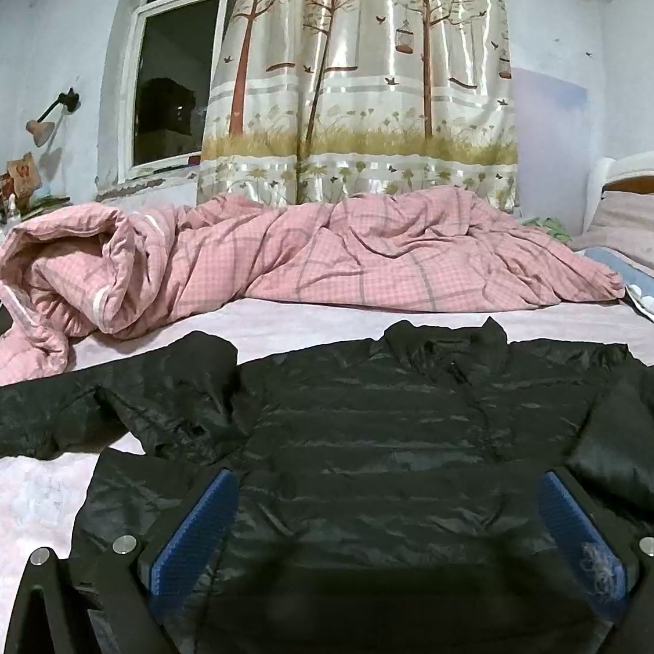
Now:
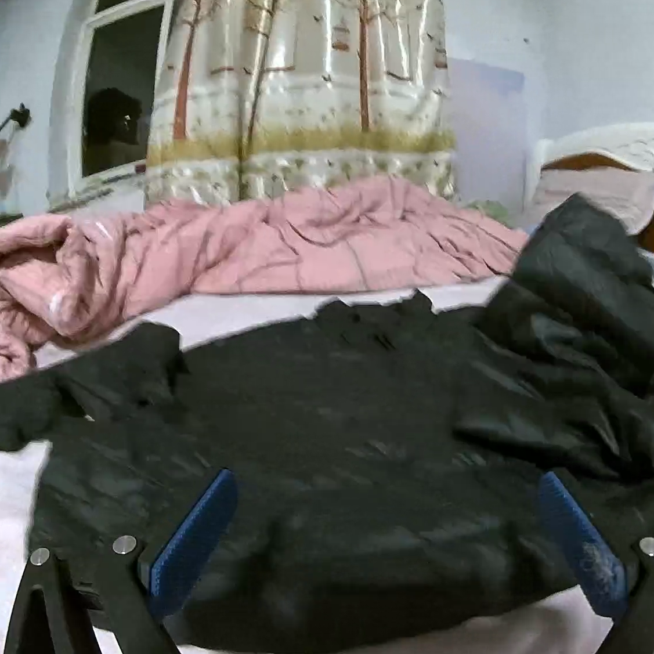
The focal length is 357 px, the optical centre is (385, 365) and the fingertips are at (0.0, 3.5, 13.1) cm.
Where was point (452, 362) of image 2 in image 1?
[531, 404]
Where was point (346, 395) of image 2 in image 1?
[418, 432]
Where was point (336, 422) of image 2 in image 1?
[404, 458]
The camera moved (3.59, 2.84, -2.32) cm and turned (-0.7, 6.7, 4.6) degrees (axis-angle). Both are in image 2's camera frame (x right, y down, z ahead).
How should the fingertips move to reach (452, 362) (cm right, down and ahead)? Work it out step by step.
Match in image 1: (531, 404)
Lens distortion: too large to triangulate
Estimated depth ≈ 36.5 cm
Right of the camera ≈ 7.0 cm
Down from the camera ≈ -0.2 cm
From the fingertips = (right, down, depth) - fingertips = (7.0, -0.2, 36.5) - (0.0, 3.5, 13.1) = (7.0, -3.7, 23.4) cm
Between the fingers? no
